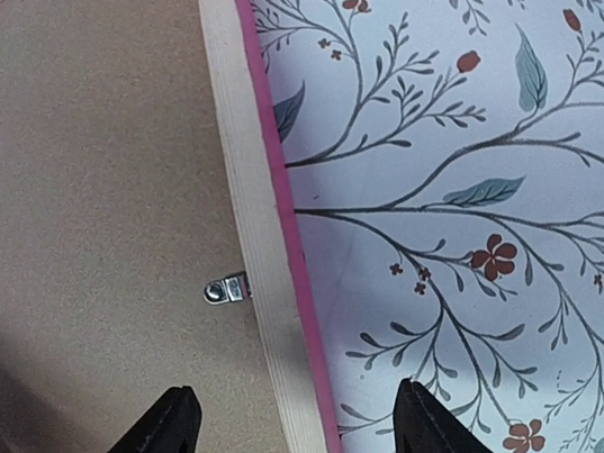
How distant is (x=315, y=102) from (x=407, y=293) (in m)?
0.074

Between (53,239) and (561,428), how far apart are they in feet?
0.783

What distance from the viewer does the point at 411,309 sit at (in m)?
0.127

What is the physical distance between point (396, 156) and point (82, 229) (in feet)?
0.445

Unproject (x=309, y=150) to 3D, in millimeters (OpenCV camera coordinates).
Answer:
(3, -27, 132)

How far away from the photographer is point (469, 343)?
12.2cm

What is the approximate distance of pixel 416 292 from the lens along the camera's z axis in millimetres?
126

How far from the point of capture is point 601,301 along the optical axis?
110mm

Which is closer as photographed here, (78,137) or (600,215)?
(600,215)

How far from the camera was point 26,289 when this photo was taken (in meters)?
0.166

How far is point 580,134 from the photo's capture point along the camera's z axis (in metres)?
0.109

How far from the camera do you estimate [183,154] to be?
13.9cm

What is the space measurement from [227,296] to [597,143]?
0.148 meters

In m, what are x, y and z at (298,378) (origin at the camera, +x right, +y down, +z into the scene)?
(-0.001, 0.053, 0.126)

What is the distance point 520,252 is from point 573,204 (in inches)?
1.05

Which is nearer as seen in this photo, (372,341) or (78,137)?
(372,341)

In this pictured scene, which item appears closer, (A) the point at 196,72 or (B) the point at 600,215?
(B) the point at 600,215

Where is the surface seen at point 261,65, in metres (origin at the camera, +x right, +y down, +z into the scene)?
(-0.015, -0.059, 0.133)

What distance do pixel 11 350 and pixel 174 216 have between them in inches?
5.88

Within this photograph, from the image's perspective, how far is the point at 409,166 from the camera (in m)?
0.125

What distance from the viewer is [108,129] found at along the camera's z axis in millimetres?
147
